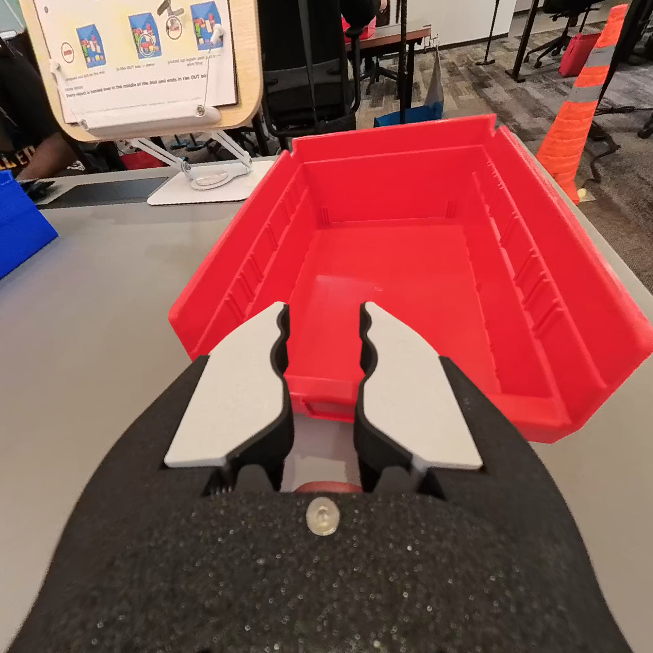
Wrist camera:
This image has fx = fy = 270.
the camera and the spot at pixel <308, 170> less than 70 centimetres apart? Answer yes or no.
Yes.
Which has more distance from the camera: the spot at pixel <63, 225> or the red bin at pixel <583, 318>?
The spot at pixel <63, 225>.
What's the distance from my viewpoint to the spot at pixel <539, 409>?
About 13.8 centimetres.
